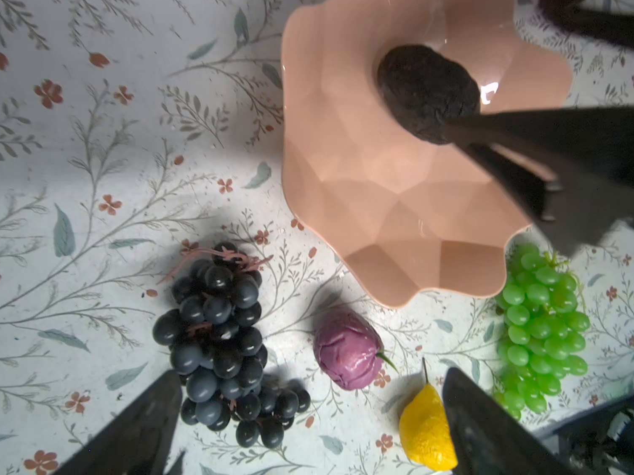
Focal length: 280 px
**Which half of the frame is the worse place to drop a tool that must not touch the lemon, left or right?
(A) right
(B) left**
A

**Zoomed in at the top of this image and scrolling down, which of the purple fruit at (347, 348) or the dark bumpy avocado comes into view first?
(A) the purple fruit
(B) the dark bumpy avocado**
B

**If something struck the lemon on its right as seen in the photo, would the lemon move toward the middle or the edge of the frame?
(A) the edge
(B) the middle**
B

**If the picture were flipped upside down, would the lemon be above the purple fruit at (347, 348)?
(A) yes
(B) no**
A

**Nudging the dark bumpy avocado sideways with fingers on its right side in the camera's view: toward the gripper or away from the gripper?
(A) toward the gripper
(B) away from the gripper**
A

